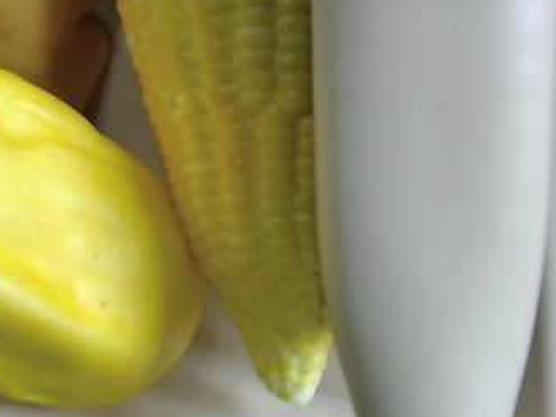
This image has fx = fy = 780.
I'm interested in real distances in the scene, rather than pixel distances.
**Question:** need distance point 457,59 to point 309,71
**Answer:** About 37 millimeters, straight-line.

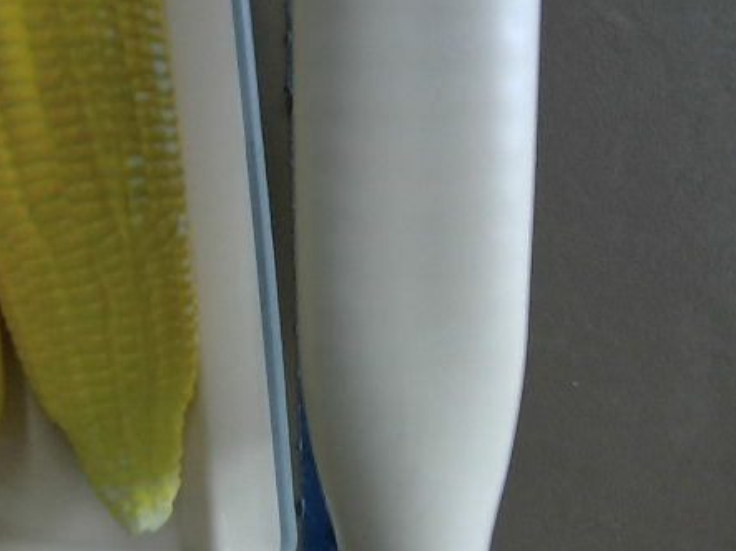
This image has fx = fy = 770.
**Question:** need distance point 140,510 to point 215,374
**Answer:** About 41 millimeters, straight-line.

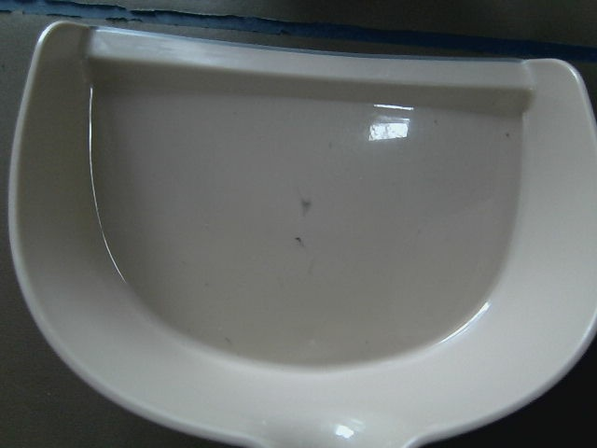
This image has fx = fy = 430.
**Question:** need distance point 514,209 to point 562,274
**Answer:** About 39 millimeters, straight-line.

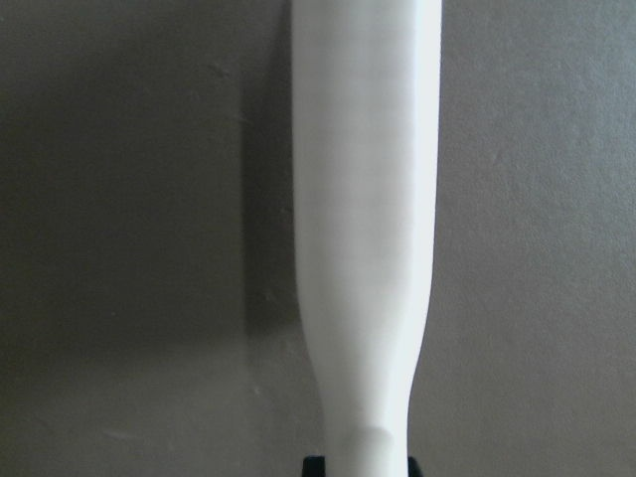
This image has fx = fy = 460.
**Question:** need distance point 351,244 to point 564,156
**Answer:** About 127 millimeters, straight-line.

